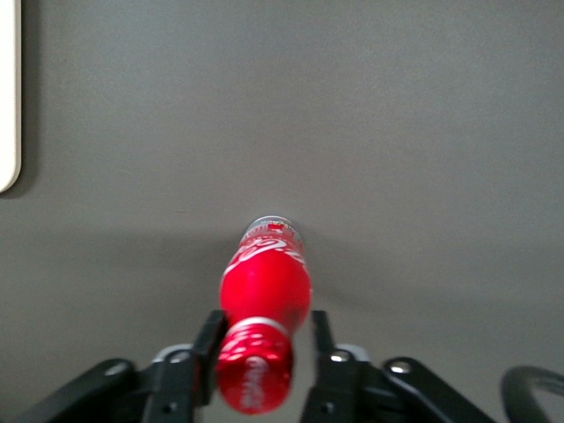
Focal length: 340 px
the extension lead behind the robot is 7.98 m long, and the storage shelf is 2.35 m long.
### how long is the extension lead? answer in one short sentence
the extension lead is 7.98 m long.

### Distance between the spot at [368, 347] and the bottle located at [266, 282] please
192 millimeters

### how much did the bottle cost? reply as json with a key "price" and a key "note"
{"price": null, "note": "can't tell the price from the photo"}

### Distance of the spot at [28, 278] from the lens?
About 303 millimeters from the camera.

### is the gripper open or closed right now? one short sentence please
it's open, with a gap between its two black fingers.

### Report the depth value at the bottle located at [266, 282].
Roughly 157 millimeters from the viewpoint.

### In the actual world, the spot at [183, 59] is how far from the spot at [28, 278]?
Roughly 239 millimeters.

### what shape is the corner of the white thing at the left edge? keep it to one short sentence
the corner is rounded.

